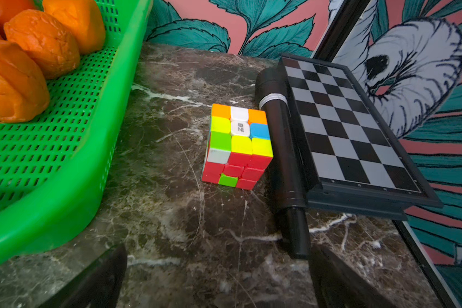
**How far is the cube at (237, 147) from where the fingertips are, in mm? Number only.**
82

